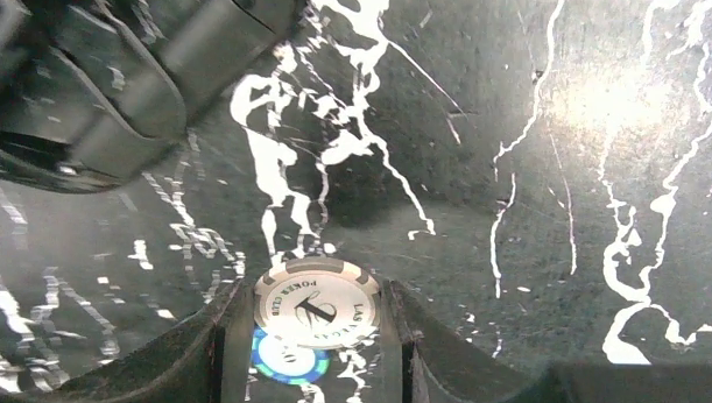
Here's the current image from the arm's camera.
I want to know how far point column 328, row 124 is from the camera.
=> 18.6 cm
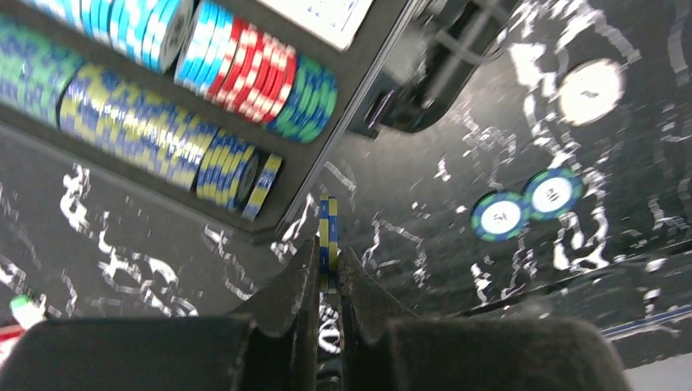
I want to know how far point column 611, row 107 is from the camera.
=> 24.4 cm
